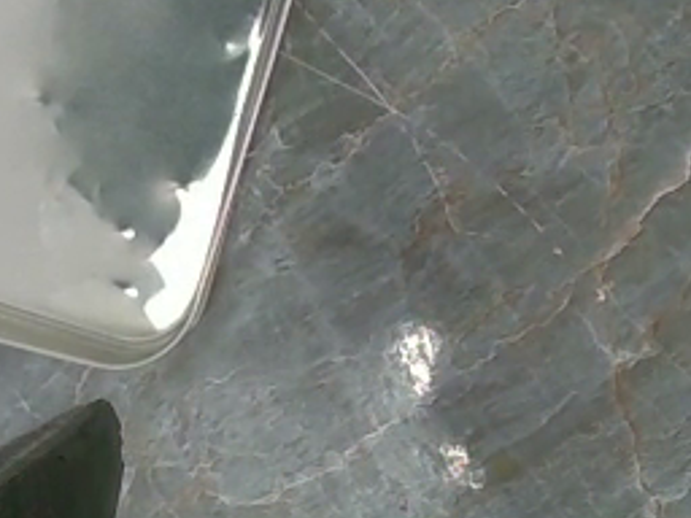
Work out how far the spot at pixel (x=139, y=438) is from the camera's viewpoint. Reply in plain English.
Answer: The camera is 26.7 cm from the spot at pixel (x=139, y=438).
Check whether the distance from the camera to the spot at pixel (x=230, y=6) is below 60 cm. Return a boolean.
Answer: true
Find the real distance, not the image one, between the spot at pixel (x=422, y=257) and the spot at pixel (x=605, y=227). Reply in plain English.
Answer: Approximately 4.4 cm.
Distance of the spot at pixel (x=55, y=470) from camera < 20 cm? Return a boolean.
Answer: true
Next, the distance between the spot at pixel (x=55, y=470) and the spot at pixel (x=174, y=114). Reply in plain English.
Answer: About 14.5 cm apart.
